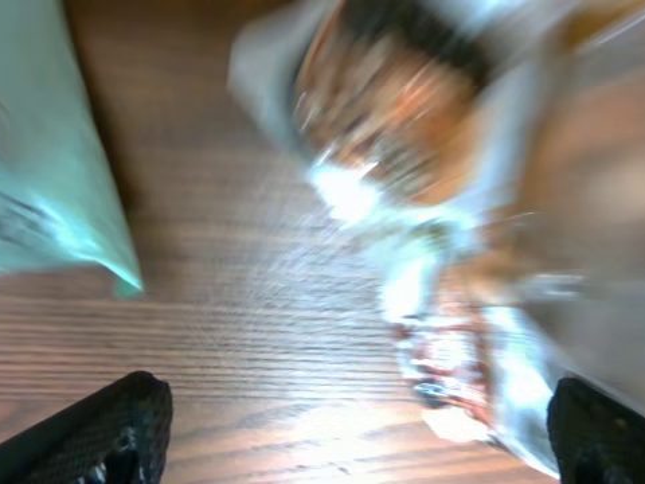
**Depth of pixel (257, 311) from the viewer?**
114 millimeters.

**At what distance from the camera does pixel (362, 293) appear?**
111 millimeters.

**I need to know: is pixel (452, 234) over 40 millimeters from the camera? Answer yes or no.**
Yes.

